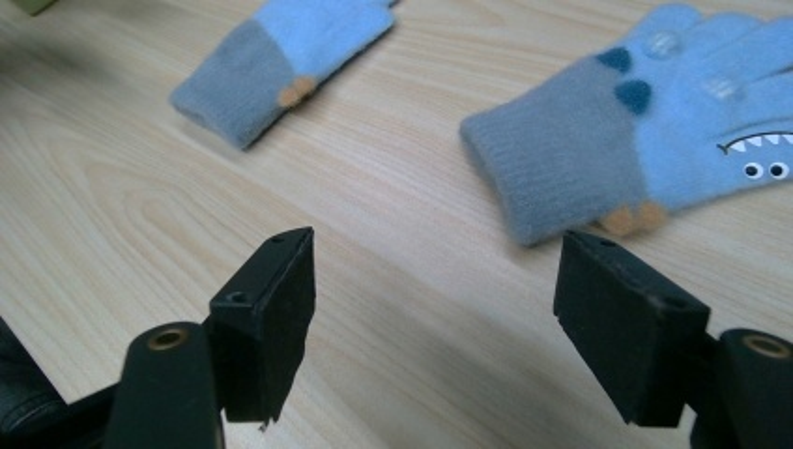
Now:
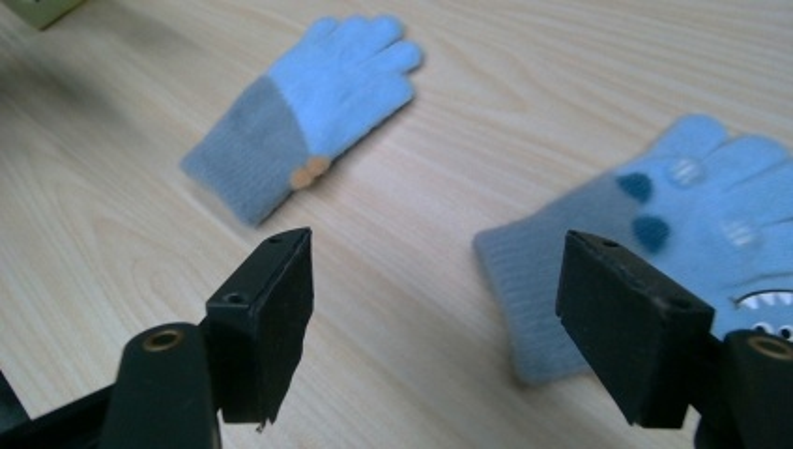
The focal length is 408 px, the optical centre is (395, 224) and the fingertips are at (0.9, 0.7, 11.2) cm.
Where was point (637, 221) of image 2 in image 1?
[619, 88]
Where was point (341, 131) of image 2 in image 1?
[325, 55]
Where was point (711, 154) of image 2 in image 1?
[686, 31]
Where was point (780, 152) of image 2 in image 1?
[754, 22]
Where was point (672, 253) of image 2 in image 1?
[657, 114]
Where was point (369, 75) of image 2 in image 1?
[350, 8]
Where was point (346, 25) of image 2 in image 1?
out of view
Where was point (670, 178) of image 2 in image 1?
[648, 52]
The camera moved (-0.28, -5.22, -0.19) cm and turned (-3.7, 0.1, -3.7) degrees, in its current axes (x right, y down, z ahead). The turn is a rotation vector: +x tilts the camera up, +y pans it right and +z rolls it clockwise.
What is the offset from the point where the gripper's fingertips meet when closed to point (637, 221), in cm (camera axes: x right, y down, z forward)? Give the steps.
Same point in image 1: (619, 88)
Lens distortion: small
With the camera's turn undone = (619, 88) rotated by (3.7, -0.1, 3.7) degrees = (633, 73)
Parallax in y = 73 - 221 = -148 px
Pixels from centre = 73 - 224 = -151 px
Depth = (focal length * move down - pixels from centre * move ahead) / parallax = (408 * (-5.22) - (-151) * (-0.19)) / (-148) = (-2129.76 - 28.69) / (-148) = -2158.45 / (-148) = 14.6 cm
Right of the camera = (x - centre x) * depth / focal length = (637 - 395) * 14.6 / 408 = 8.7 cm
Down from the camera = (y - centre y) * depth / focal length = (221 - 224) * 14.6 / 408 = -0.1 cm
From the fingertips = (right, down, depth) - fingertips = (8.7, -0.1, 14.6) - (0.9, 0.7, 11.2) = (7.8, -0.8, 3.4) cm
Between the fingers? no
